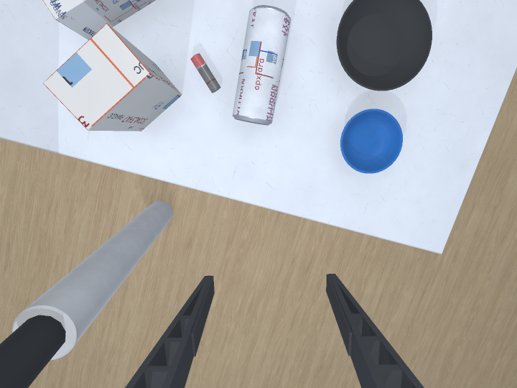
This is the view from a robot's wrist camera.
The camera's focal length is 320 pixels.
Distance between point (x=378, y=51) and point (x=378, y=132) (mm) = 109
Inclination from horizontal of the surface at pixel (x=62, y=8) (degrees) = 1
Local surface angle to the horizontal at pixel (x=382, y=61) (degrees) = 0
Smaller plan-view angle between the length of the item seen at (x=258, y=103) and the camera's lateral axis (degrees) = 80
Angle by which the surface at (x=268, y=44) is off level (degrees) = 7
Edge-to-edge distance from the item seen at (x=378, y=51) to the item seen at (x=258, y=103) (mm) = 60
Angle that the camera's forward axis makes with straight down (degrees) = 12
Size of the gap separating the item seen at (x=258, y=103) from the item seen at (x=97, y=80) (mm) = 71
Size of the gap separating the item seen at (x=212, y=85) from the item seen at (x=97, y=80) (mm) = 35
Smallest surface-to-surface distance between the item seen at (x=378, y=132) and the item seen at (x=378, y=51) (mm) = 23
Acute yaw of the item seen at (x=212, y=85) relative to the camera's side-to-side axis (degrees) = 58
